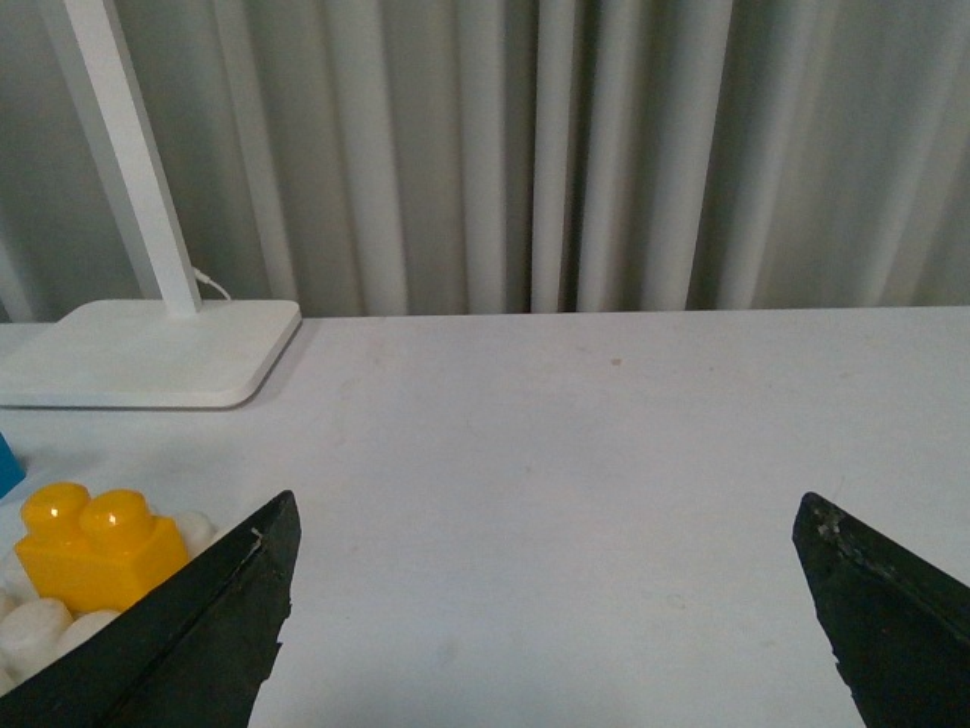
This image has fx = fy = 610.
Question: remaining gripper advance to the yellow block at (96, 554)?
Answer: Around 10 centimeters.

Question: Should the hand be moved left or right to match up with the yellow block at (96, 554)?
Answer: Left.

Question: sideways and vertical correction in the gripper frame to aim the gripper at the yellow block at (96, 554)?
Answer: Left 17 centimeters, down 12 centimeters.

